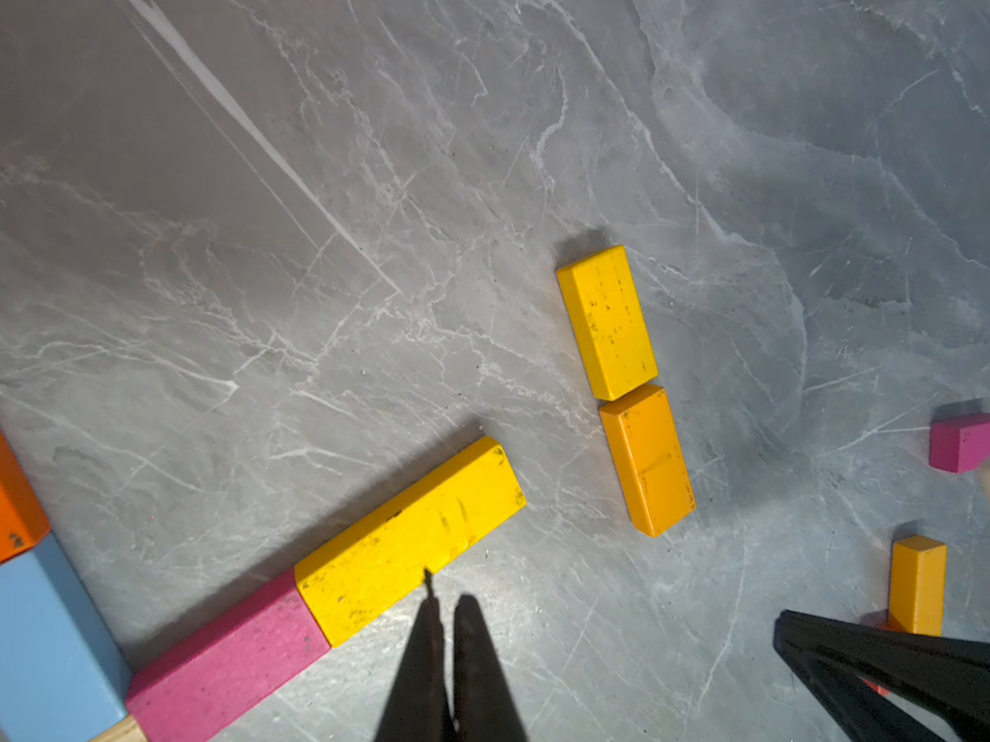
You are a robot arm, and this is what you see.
[request] Which sits nearest the claw tips: the yellow brick near (x=411, y=538) or the pink cube?
[reply] The yellow brick.
[request] distance gripper fingertips→the amber brick near (x=649, y=458)?
[reply] 6.3 in.
